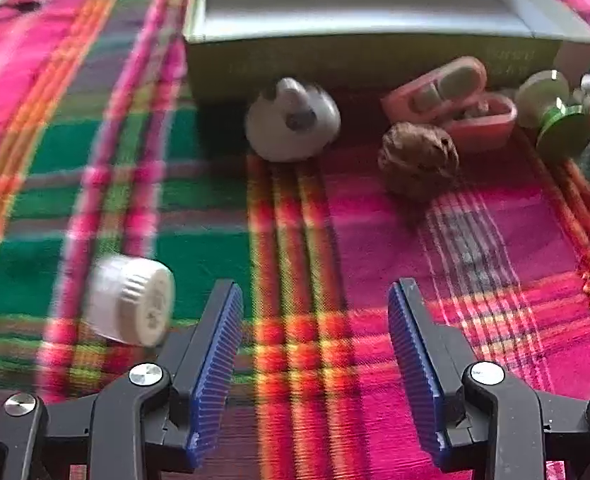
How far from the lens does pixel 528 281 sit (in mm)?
144

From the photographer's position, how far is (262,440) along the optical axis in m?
0.117

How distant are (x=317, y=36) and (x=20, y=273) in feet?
0.532

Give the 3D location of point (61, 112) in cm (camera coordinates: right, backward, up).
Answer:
(-12.9, -20.7, 6.6)

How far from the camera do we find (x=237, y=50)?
0.180 m

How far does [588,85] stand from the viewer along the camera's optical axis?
173 mm

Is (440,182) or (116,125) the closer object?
(440,182)

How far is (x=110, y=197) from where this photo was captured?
0.563 ft

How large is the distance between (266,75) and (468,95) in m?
0.093

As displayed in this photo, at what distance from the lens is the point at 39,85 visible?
0.224m

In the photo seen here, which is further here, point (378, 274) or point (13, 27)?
point (13, 27)

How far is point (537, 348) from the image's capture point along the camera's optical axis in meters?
0.129

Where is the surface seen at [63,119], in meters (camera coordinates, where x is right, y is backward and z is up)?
(-0.125, -0.204, 0.061)

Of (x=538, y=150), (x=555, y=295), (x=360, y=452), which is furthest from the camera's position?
(x=538, y=150)

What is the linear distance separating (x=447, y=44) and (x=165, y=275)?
16.4 centimetres

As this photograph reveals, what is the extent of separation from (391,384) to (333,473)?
1.28 inches

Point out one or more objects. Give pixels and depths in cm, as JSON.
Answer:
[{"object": "tray", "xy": [385, 30], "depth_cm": 17.9}, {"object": "white bottle", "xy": [131, 300], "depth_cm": 11.6}]

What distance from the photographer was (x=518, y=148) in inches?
7.34
